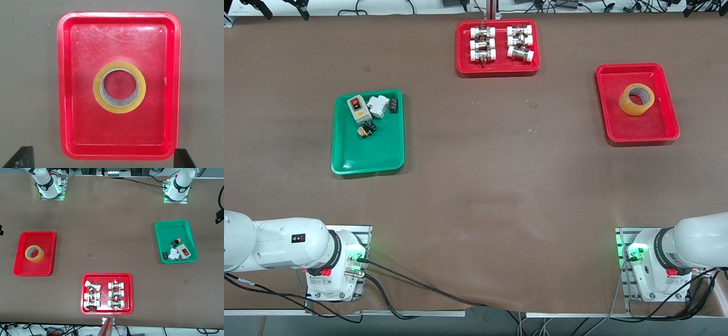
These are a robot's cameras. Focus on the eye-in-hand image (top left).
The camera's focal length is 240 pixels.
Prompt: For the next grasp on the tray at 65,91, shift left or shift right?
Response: Left.

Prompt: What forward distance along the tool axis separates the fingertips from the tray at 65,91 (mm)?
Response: 364 mm.

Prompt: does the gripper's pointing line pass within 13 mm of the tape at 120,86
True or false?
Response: False.

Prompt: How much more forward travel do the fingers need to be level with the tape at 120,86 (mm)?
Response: 388 mm.

